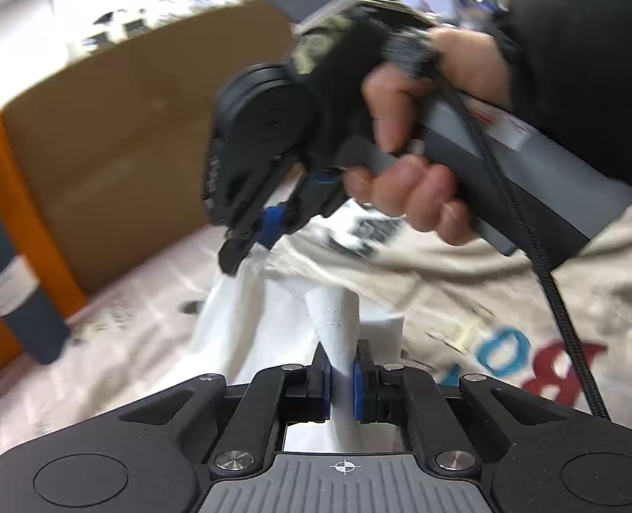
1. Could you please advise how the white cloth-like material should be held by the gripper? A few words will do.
Grip it gently, without tearing.
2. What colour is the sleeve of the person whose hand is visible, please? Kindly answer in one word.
Black
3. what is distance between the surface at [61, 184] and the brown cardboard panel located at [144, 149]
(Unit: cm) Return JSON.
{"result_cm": 11.7}
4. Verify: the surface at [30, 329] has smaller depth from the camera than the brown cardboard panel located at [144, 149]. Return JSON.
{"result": true}
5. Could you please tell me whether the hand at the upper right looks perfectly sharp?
No, the hand looks somewhat blurry.
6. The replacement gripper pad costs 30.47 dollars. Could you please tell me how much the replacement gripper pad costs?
The replacement gripper pad costs 30.47 dollars.
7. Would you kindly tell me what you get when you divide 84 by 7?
Dividing 84 by 7 gives 12.
